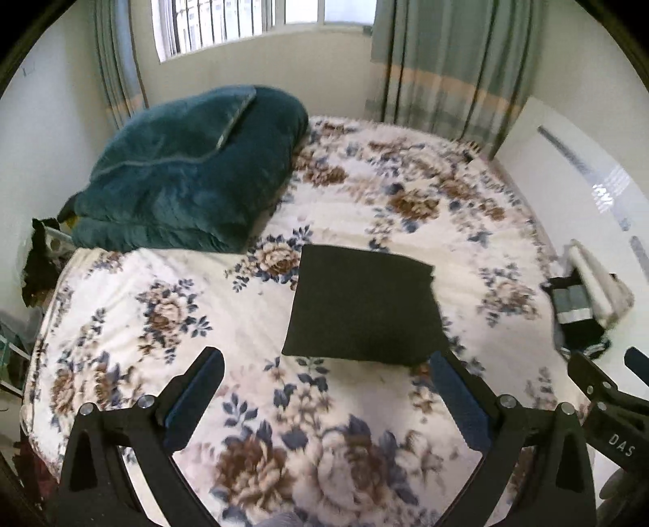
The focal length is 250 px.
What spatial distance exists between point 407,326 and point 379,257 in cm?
16.7

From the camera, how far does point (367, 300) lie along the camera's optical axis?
1.561ft

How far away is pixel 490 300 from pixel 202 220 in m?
0.676

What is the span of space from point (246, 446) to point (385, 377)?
275 millimetres

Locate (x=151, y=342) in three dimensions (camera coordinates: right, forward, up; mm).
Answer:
(-363, 414, -143)

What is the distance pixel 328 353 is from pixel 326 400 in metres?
0.085

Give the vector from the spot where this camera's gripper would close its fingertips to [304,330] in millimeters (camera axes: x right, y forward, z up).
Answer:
(-38, 310, -67)

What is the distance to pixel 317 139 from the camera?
840mm

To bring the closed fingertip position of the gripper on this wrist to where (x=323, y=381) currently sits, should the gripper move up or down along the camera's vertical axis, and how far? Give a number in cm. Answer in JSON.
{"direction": "down", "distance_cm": 15.2}

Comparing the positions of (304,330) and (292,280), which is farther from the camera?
(292,280)

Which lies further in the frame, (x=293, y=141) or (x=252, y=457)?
(x=293, y=141)

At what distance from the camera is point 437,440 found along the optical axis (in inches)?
13.31

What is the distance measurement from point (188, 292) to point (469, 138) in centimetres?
146.0

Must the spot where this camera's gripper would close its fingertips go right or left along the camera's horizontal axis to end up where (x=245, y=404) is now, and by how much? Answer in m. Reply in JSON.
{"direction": "left", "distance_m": 0.138}

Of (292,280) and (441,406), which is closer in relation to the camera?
(441,406)

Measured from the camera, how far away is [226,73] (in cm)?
99.4

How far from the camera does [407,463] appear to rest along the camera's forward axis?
317mm

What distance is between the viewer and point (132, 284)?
49.1 centimetres

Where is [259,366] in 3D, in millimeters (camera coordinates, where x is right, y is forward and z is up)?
(-118, 415, -166)

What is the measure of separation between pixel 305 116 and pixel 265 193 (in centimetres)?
48.1

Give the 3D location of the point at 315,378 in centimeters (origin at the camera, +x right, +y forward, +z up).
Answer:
(-1.7, 41.2, -18.2)

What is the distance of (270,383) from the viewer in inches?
15.70

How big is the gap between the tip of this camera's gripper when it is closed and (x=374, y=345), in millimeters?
327

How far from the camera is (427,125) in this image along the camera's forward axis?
3.497ft

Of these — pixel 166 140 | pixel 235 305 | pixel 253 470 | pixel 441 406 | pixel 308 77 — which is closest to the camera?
pixel 253 470

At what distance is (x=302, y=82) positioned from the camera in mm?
1045

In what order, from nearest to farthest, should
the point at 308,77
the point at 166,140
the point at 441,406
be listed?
the point at 441,406, the point at 166,140, the point at 308,77
